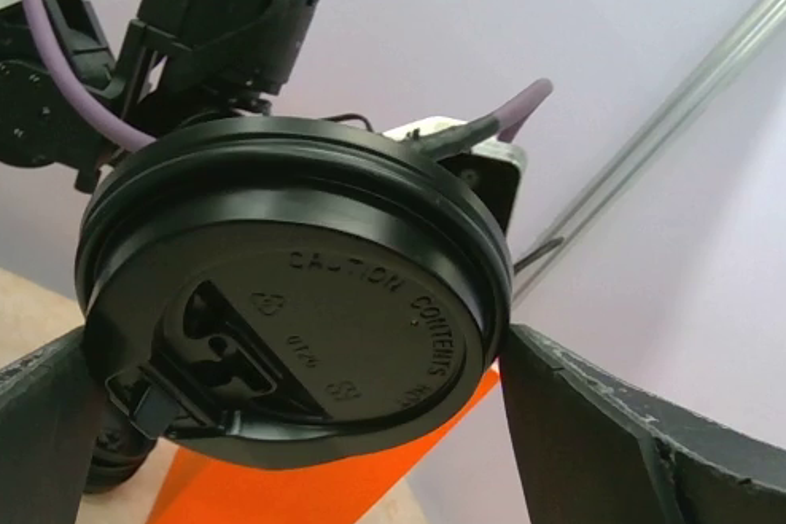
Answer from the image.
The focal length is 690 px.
Operator: Would you say the lid at x=298, y=293 is less than 4.9 cm from the gripper's fingertips?
Robot: yep
